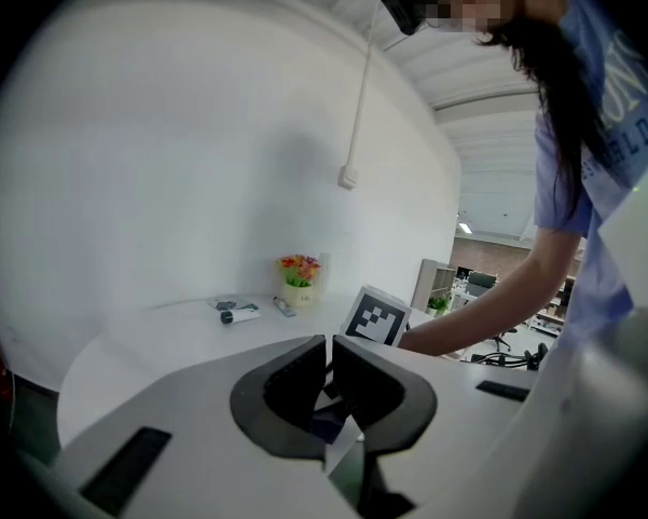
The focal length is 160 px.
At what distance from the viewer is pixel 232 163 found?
0.477 metres

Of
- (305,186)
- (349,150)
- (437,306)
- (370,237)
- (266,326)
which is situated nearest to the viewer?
(266,326)

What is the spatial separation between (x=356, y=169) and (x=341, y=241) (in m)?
0.357

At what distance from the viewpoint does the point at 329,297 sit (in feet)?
2.537

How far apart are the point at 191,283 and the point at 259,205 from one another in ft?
1.213

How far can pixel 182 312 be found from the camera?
37.6 cm

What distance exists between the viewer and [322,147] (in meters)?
0.638

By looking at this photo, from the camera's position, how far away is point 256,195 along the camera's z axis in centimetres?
54.9

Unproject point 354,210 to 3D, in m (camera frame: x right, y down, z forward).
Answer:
(0.154, -0.248, 0.803)

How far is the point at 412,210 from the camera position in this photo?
43.41 inches

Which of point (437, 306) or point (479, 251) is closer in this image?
point (437, 306)

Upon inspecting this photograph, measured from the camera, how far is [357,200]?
801 millimetres

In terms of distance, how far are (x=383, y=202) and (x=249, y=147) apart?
754mm

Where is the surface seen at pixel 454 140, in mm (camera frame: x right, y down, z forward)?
(1618, -1478, 1410)

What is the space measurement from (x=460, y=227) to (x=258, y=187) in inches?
214.35

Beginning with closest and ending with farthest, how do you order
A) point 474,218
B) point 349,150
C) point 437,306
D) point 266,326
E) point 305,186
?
point 266,326
point 305,186
point 349,150
point 437,306
point 474,218

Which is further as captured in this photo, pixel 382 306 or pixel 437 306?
pixel 437 306

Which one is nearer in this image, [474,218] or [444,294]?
[444,294]

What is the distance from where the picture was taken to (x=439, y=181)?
1306 millimetres

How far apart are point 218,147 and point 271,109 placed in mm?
259

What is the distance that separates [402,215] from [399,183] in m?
0.215

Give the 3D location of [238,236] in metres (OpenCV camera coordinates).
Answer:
(-0.306, -0.080, 0.547)

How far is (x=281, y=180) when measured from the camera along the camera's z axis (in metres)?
0.585
